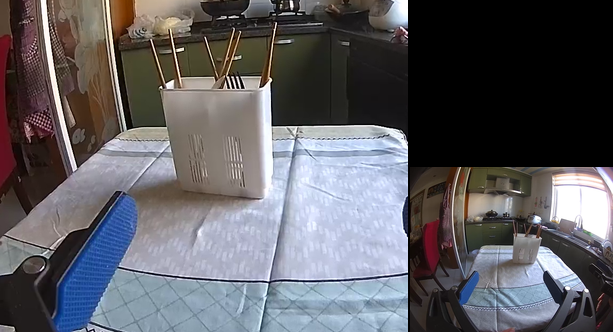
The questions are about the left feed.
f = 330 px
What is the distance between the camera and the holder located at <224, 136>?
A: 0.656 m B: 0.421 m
B
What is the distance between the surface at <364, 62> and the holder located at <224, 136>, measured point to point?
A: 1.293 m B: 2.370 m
A
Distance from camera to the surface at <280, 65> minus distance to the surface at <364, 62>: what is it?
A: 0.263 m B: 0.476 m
B
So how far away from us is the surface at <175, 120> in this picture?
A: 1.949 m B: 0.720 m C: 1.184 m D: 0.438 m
D
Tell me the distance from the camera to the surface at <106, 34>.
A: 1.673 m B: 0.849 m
A
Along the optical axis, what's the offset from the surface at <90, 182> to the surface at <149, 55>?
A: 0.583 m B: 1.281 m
B
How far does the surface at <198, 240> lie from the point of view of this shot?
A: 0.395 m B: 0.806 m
A
